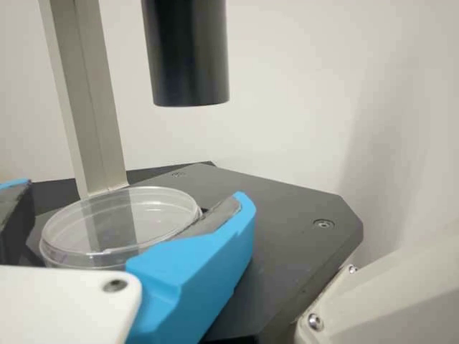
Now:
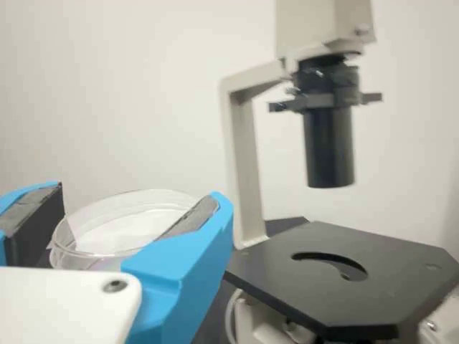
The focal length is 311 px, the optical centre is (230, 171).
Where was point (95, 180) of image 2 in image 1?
out of view
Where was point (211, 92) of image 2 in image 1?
out of view
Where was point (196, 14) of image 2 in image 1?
out of view
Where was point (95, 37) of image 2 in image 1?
out of view
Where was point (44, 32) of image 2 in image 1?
out of view
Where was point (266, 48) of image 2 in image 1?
out of view
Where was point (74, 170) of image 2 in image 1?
out of view
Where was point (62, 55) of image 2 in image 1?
out of view
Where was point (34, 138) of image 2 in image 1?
out of view
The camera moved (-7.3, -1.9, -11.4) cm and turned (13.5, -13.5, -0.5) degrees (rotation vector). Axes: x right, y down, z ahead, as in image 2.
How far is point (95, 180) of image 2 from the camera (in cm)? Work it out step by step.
Same point in image 1: out of view, so can't triangulate
Depth ≈ 100.8 cm
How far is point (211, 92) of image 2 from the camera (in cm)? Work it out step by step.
Same point in image 1: out of view, so can't triangulate
Depth ≈ 93.8 cm
